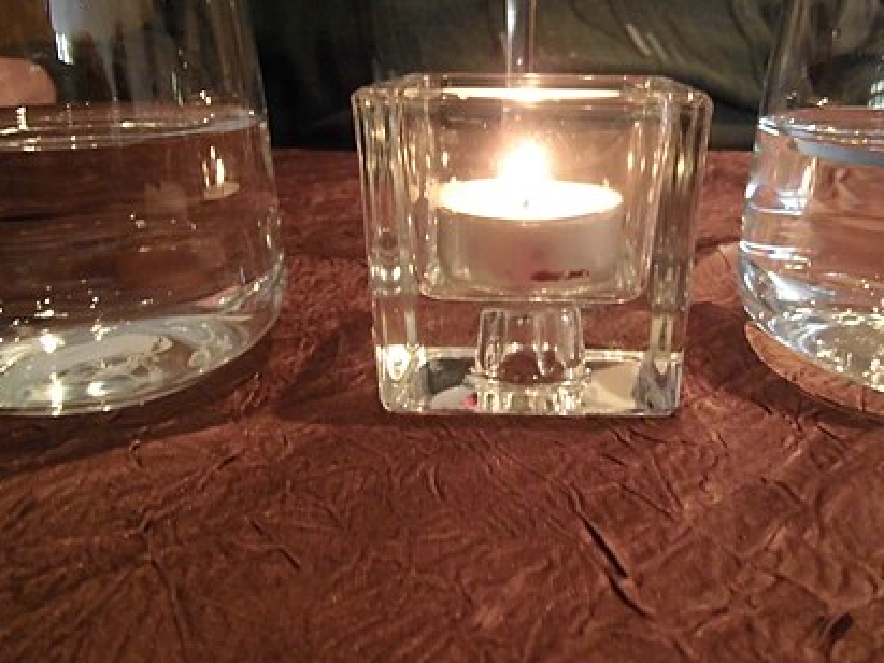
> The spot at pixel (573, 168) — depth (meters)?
Around 0.291m.
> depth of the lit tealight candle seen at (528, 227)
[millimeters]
Around 265mm.
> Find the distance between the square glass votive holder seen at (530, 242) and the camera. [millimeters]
Around 266mm.
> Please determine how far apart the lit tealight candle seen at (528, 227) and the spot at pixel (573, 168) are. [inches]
Around 1.2in.
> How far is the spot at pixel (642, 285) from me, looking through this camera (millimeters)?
Around 283mm.
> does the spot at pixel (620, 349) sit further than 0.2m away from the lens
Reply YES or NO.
YES.
